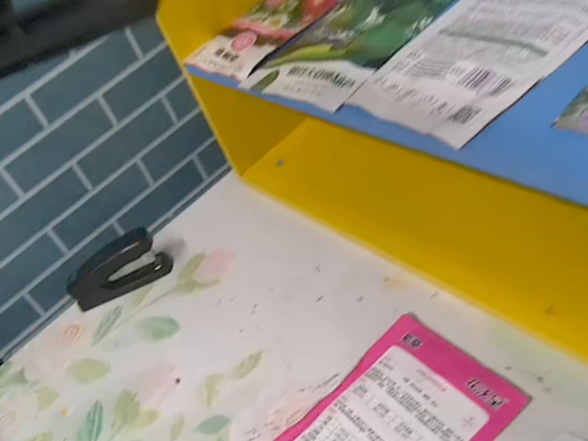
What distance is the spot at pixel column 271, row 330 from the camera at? 50.5cm.
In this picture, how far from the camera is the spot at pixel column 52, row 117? 64.8cm.
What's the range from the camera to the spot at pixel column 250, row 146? 66.5cm.
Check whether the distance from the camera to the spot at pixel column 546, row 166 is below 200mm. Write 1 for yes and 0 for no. 0
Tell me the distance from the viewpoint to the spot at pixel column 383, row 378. 43.1cm.
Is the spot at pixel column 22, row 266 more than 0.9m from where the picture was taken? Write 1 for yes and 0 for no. 0
